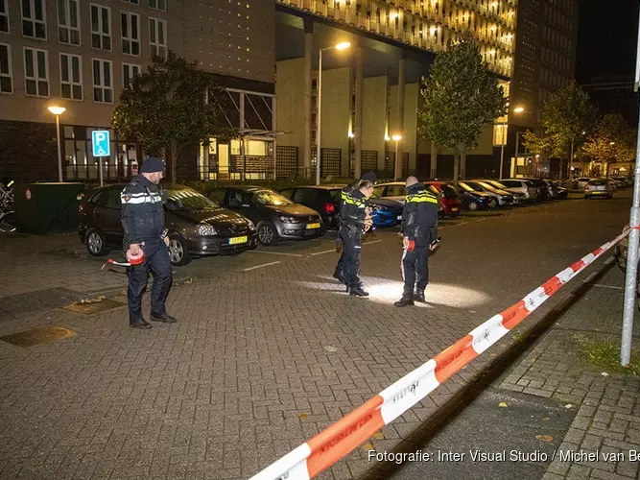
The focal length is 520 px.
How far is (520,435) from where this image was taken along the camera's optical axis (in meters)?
3.97

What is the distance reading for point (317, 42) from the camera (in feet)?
138

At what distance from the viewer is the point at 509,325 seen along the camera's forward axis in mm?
4068

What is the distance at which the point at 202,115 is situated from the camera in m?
20.9

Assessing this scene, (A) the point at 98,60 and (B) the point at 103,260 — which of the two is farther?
(A) the point at 98,60

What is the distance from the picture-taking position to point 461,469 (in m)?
3.53

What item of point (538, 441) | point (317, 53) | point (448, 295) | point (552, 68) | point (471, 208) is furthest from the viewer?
point (552, 68)

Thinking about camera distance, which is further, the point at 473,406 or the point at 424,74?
the point at 424,74

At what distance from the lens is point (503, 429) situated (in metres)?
4.06

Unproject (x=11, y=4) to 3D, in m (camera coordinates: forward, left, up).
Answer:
(25.64, 14.93, 11.42)

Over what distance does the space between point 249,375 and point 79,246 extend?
1026 cm

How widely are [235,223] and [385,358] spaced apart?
22.5ft

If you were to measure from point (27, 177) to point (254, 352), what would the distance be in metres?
25.5

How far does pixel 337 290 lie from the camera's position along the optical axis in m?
8.93

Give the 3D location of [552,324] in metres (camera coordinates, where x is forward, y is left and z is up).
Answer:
(6.91, -3.09, -1.12)

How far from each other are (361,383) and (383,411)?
8.20ft

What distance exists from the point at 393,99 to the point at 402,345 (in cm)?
5342

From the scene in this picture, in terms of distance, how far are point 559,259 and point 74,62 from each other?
86.9ft

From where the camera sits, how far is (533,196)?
31837 mm

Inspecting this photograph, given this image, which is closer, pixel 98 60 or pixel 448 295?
pixel 448 295

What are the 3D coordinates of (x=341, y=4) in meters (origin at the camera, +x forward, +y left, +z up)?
(39.32, -1.59, 17.71)

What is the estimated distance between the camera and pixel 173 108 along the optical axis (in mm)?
20463

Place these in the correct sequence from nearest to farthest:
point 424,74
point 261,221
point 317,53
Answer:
1. point 261,221
2. point 317,53
3. point 424,74
